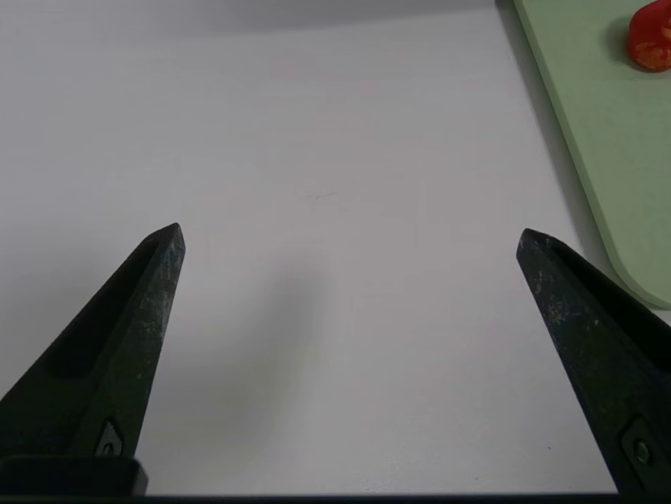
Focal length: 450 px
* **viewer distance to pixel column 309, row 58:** 298 millimeters
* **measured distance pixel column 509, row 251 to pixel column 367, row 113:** 119 millimeters
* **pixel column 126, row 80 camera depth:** 285 millimeters
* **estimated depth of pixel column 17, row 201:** 252 millimeters
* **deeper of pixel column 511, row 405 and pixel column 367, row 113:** pixel column 367, row 113
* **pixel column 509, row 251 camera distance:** 256 millimeters
